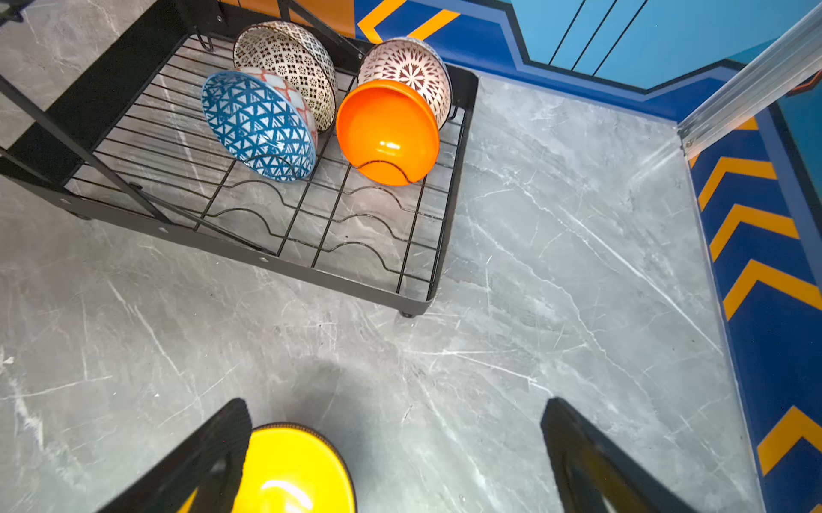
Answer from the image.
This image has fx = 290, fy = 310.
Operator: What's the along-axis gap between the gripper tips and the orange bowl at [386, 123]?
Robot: Still 0.294 metres.
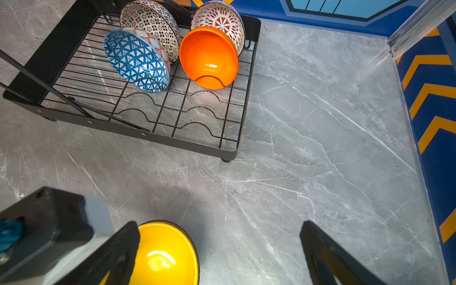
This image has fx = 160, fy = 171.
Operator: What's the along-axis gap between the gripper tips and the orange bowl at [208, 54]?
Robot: Still 0.300 metres.
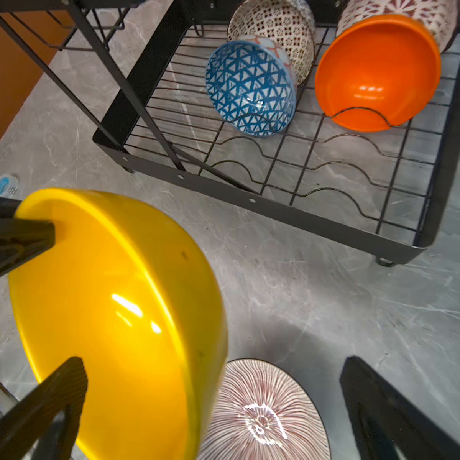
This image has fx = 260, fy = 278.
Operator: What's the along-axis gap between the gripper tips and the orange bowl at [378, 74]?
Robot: Still 0.272 metres.
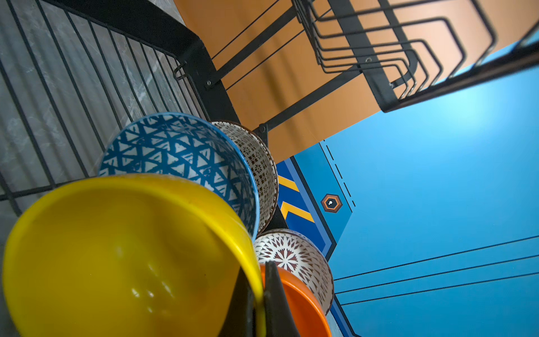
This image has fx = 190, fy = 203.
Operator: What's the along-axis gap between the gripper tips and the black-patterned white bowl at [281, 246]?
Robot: Still 0.112 metres.
